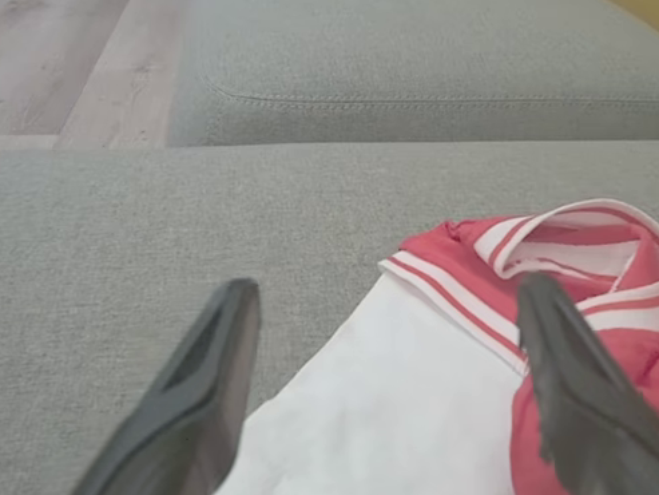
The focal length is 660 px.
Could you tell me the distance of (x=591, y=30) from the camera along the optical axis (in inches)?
26.02

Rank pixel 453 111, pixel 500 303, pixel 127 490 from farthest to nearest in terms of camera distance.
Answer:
pixel 453 111
pixel 500 303
pixel 127 490

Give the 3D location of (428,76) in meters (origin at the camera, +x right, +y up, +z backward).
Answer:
(0.088, 0.152, -0.574)

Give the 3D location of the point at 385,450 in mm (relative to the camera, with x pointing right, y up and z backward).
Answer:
(18, -63, -203)

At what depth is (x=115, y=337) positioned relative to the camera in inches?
9.67

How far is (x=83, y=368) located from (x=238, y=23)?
19.58 inches

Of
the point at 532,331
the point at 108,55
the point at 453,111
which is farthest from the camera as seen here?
the point at 108,55

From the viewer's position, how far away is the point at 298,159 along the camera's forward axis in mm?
388

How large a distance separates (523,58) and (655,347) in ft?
1.58

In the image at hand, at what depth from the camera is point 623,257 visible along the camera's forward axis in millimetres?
250

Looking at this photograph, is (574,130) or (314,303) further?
(574,130)

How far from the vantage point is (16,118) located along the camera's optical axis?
49.62 inches

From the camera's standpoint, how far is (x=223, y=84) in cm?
57.3

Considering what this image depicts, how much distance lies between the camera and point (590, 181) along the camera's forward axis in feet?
1.17

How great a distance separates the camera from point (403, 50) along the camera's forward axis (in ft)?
1.95

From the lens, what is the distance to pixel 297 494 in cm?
19.0

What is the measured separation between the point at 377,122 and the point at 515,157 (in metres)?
0.19

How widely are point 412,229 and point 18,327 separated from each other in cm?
16.9

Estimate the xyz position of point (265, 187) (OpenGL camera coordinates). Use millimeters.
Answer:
(-33, 31, -347)

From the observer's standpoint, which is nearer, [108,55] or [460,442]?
[460,442]

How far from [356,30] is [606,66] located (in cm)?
24.3

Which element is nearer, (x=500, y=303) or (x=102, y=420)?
(x=102, y=420)

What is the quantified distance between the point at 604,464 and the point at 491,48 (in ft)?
1.94
